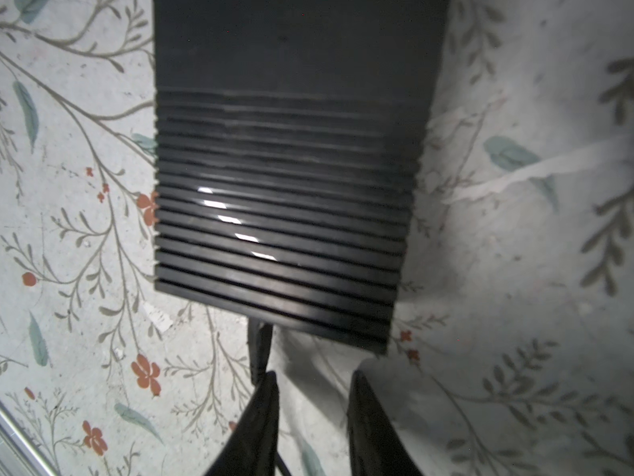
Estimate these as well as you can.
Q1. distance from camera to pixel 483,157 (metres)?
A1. 0.07 m

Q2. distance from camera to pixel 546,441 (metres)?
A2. 0.08 m

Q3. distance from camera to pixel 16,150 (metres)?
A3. 0.12 m

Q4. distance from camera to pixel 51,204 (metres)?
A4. 0.12 m

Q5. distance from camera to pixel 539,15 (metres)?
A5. 0.06 m

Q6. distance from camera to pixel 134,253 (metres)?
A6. 0.11 m

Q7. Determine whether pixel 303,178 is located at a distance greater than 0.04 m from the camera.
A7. yes

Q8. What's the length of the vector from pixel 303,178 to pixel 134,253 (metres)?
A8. 0.09 m

